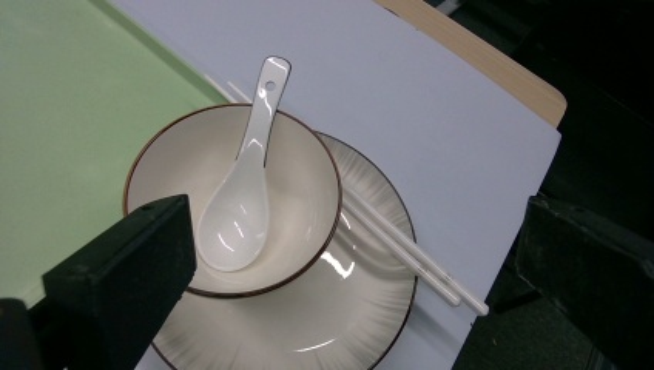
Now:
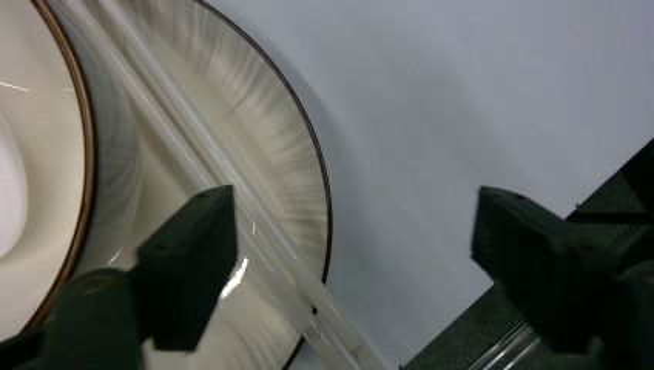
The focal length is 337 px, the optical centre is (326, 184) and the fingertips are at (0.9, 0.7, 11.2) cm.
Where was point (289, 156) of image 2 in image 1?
[379, 195]
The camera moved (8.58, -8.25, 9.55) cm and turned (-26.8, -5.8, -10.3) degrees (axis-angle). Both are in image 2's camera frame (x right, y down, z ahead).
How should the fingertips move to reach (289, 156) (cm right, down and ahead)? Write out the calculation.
Match in image 1: (379, 195)
Lens distortion: small
With the camera's turn undone = (379, 195) rotated by (26.8, 5.8, 10.3) degrees = (434, 41)
Disparity in x = 434 - 289 = 145 px
Pixels from centre = 434 - 326 = 108 px
Depth = (focal length * move right - pixels from centre * move ahead) / disparity = (337 * 8.58 - 108 * 9.55) / 145 = (2891.46 - 1031.4) / 145 = 1860.06 / 145 = 12.8 cm
Right of the camera = (x - centre x) * depth / focal length = (289 - 326) * 12.8 / 337 = -1.4 cm
Down from the camera = (y - centre y) * depth / focal length = (156 - 184) * 12.8 / 337 = -1.1 cm
From the fingertips = (right, down, depth) - fingertips = (-1.4, -1.1, 12.8) - (0.9, 0.7, 11.2) = (-2.3, -1.8, 1.6) cm
Would the fingertips close on that exact spot? no
